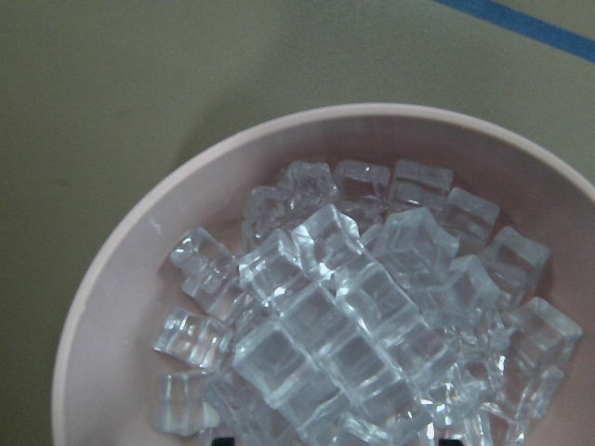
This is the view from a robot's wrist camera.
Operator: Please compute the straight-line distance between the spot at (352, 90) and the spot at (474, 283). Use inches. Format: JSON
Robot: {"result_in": 4.4}
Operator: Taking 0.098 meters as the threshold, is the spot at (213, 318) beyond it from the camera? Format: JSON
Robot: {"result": true}
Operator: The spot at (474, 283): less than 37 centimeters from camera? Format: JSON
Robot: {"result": true}
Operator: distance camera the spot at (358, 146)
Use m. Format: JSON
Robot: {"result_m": 0.157}
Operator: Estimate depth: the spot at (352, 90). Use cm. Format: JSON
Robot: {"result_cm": 21.9}
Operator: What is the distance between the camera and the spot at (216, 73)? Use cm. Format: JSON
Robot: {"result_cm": 21.8}
